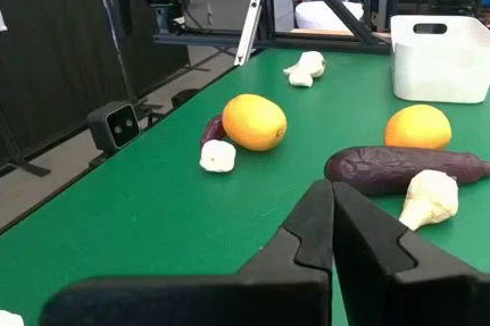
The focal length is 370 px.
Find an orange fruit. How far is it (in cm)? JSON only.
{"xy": [254, 117], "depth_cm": 38.0}
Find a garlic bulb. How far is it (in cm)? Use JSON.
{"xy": [430, 202], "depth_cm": 28.3}
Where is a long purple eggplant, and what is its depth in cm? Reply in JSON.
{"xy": [380, 168], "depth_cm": 31.7}
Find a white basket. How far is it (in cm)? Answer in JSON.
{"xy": [446, 60], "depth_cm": 47.5}
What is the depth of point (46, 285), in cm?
24.8
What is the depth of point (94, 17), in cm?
233.9
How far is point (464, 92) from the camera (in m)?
0.49
